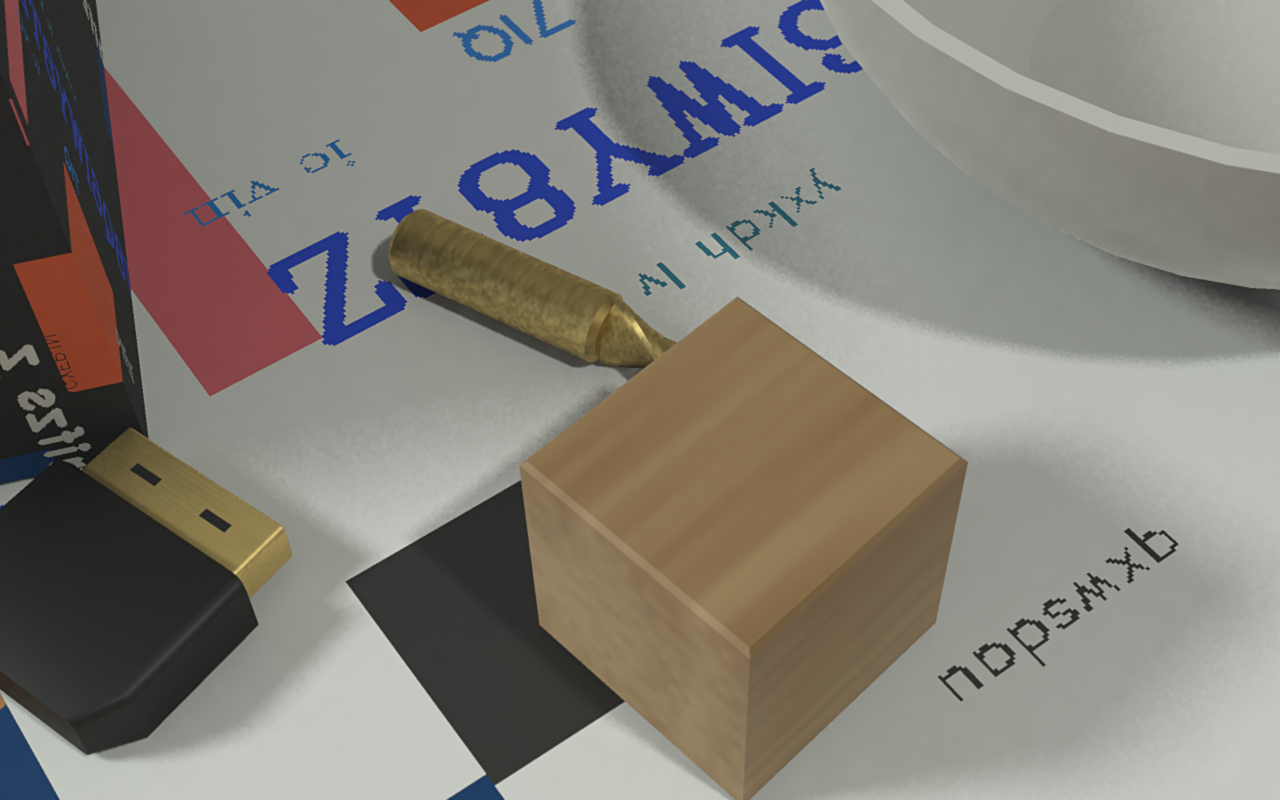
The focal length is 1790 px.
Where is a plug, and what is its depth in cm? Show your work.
Position in the image: (125, 589)
Endpoints: (22, 706), (200, 473)
Span in the image = sqrt((200 - 22)^2 + (706 - 473)^2) = 293 px
Actual span ≈ 3.6 cm
Depth = focal length * actual span / span in the image = 1790 * 3.6 / 293 = 22.0 cm
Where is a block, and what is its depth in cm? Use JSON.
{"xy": [740, 542], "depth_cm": 19.1}
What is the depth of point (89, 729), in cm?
21.0
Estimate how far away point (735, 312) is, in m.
0.211
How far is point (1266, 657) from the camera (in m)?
0.220
